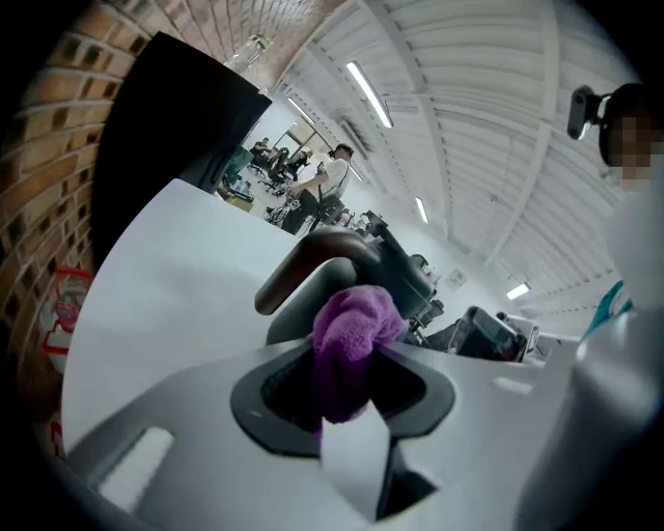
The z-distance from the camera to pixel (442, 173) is 244.1cm.
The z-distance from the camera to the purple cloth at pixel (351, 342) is 8.6cm.
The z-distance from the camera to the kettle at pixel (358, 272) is 15.7cm.
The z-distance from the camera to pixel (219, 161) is 31.9cm.
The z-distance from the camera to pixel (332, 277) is 16.5cm.
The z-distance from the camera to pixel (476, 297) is 344.2cm.
